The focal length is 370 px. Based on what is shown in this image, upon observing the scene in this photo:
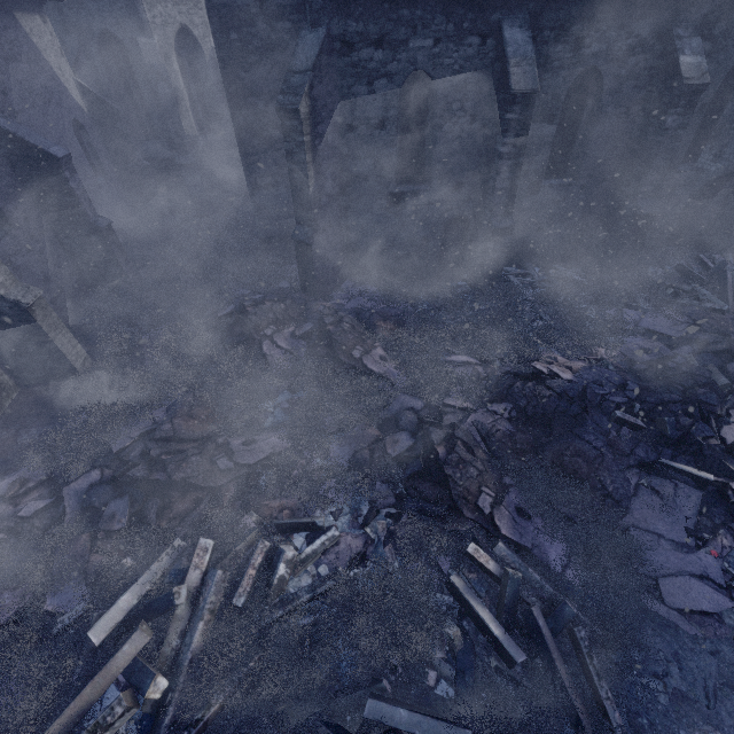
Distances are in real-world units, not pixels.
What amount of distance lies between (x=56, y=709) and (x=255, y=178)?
12346mm

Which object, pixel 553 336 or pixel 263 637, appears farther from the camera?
pixel 553 336

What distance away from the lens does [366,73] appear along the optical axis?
8406 mm

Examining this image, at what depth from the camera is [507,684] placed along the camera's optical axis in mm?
4395

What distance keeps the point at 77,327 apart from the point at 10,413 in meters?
3.31

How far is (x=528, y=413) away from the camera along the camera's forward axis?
7086 mm

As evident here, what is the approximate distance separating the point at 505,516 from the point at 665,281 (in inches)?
375

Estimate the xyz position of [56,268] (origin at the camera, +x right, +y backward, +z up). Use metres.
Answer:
(-9.01, -10.66, 2.85)

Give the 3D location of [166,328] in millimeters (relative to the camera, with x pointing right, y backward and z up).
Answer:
(-5398, -9898, 1036)

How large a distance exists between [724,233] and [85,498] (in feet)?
61.5

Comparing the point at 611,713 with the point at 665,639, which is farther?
the point at 665,639

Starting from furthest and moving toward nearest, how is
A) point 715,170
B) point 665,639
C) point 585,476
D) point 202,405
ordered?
point 715,170 > point 202,405 > point 585,476 > point 665,639

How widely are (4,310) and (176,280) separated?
5.39 metres

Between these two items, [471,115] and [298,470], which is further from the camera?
[471,115]

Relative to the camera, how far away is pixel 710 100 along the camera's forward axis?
32.4 feet

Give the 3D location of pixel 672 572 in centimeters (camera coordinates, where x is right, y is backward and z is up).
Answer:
(440, -529, -296)

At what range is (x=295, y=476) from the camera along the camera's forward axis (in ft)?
21.6

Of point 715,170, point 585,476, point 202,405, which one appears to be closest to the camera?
point 585,476

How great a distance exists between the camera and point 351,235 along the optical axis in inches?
427

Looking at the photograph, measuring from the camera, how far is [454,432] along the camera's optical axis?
6.65 m

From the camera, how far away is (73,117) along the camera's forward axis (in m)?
13.0

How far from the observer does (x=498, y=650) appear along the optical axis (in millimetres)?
4633

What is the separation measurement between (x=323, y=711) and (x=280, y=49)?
13.7 metres
